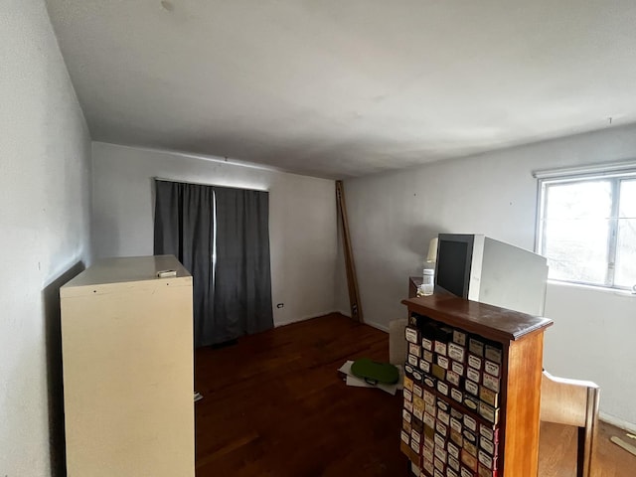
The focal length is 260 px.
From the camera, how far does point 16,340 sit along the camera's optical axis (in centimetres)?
65

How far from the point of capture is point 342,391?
90.8 inches

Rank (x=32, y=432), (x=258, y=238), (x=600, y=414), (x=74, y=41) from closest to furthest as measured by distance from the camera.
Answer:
(x=32, y=432) < (x=74, y=41) < (x=600, y=414) < (x=258, y=238)

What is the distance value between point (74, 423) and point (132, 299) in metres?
0.45

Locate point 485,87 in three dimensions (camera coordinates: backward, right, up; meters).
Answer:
(-1.46, 0.95, 0.85)

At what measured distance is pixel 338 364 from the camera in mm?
2766

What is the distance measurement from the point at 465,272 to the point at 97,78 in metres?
2.14

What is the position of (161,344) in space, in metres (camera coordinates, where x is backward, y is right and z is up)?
(-0.98, -0.60, -0.40)

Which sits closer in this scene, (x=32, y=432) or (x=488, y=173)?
(x=32, y=432)

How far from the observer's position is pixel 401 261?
3.54 metres

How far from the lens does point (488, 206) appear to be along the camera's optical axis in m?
2.67

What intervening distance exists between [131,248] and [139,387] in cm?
224

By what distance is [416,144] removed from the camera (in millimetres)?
2471

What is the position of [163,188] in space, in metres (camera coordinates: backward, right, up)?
(-2.83, -1.71, 0.55)

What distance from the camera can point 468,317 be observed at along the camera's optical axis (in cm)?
89

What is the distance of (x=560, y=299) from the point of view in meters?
2.25

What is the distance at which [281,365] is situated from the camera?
274 cm

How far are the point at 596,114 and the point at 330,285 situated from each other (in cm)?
363

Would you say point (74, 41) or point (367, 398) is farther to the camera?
point (367, 398)

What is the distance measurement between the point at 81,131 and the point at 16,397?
1898mm

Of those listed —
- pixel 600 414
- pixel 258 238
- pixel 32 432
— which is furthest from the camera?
pixel 258 238

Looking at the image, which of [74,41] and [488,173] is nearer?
[74,41]

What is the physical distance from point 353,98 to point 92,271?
5.44 ft
